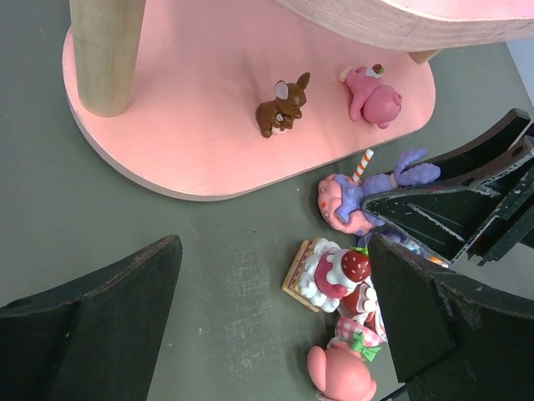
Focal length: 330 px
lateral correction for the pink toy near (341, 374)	Right.
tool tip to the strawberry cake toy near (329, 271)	9.1 centimeters.
